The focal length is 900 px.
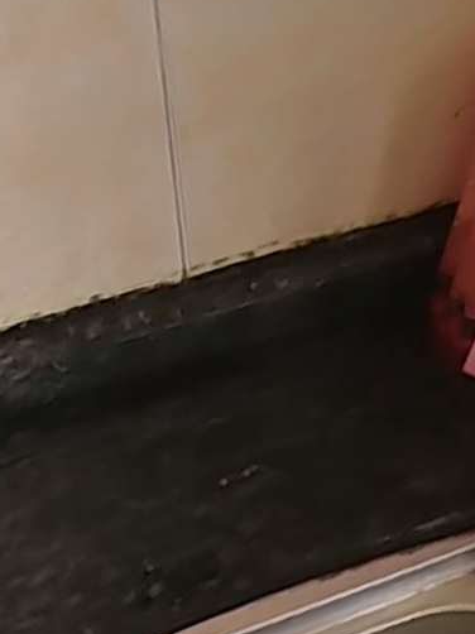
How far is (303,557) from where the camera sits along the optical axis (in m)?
0.435

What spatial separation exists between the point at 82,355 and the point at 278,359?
10.1 centimetres

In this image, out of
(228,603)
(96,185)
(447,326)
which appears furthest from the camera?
(447,326)

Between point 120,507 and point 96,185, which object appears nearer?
point 96,185

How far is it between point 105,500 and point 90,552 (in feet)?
0.084

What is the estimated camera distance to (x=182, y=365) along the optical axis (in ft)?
1.573

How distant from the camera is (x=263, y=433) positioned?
0.463 m

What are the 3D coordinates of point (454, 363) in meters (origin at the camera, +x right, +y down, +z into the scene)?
(0.115, 0.025, 0.473)

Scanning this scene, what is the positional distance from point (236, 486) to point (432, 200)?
179mm

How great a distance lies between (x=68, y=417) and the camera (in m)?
0.469

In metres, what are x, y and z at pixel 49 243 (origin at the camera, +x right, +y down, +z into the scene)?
(-0.081, -0.032, 0.403)

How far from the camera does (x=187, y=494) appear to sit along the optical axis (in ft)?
1.478

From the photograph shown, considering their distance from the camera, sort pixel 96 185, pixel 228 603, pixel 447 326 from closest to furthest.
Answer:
pixel 96 185 → pixel 228 603 → pixel 447 326

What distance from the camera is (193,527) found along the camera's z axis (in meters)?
0.443

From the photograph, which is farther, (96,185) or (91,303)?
(91,303)

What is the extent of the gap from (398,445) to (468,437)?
37mm

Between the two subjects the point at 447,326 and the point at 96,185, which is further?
the point at 447,326

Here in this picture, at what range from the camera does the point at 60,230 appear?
0.398 meters

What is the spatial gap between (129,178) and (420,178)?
149mm

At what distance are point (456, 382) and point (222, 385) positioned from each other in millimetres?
124

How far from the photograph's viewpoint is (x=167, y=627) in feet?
1.386

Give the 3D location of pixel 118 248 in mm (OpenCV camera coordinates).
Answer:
(-54, -31, 421)

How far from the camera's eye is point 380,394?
1.555ft
